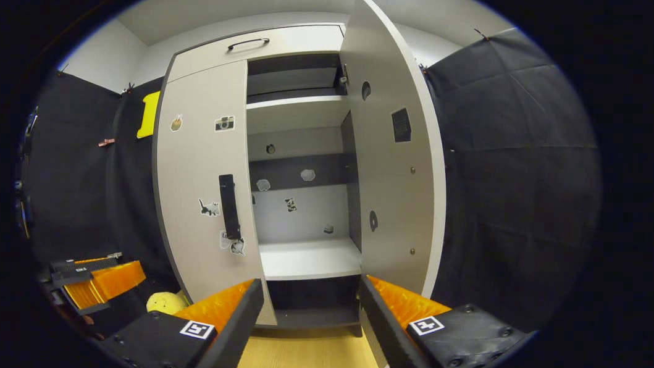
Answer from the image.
Input: Please tell me the depth of the yellow plush toy at pixel column 166, row 302 as seen from the camera. Use cm. Roughly is fine. Just the number.
Output: 39
Input: distance from camera to the dark vertical handle at pixel column 228, row 205 in cm? Roughly is fine. Just the number.
Output: 36
Input: Estimate how far from the lens the spot at pixel column 260, row 269 is. Use cm. Roughly is fine. Just the number.
Output: 39
Input: Compute the depth of the spot at pixel column 344, row 283 in camera coordinates. Use cm. Roughly is fine. Just the number.
Output: 62
